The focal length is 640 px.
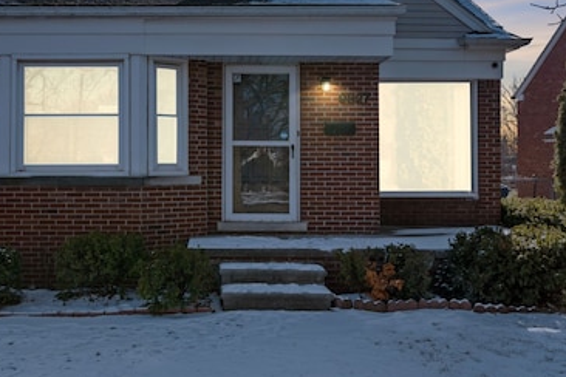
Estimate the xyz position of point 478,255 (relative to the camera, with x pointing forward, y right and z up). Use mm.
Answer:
(7683, 2185, -752)

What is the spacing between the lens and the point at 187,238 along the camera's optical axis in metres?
8.66

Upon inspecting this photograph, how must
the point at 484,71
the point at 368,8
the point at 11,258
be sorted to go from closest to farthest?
the point at 11,258 → the point at 368,8 → the point at 484,71

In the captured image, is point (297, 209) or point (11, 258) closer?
point (11, 258)

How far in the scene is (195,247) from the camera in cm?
787

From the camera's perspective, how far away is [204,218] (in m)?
8.91

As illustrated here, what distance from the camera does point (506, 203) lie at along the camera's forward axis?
12038mm

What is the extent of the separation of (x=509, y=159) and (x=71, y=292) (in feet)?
175

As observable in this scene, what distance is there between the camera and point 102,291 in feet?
24.9

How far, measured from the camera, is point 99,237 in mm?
7494

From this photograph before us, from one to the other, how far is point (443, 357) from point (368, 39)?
463 centimetres

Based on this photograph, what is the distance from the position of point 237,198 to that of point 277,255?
62.3 inches

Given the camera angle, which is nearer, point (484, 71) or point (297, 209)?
point (297, 209)

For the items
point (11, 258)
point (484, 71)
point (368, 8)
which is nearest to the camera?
point (11, 258)

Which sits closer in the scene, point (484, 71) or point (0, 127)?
point (0, 127)

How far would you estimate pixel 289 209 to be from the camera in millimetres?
9379

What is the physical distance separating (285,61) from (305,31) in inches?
21.7

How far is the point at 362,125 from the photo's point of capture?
9.36 meters

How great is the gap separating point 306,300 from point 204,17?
3931 millimetres

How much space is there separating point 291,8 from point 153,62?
1.96 metres

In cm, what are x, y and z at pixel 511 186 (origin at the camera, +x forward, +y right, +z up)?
(3340, 1108, 16)

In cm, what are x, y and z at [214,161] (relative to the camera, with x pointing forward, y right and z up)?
(916, -99, 39)

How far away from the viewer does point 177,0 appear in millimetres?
8638
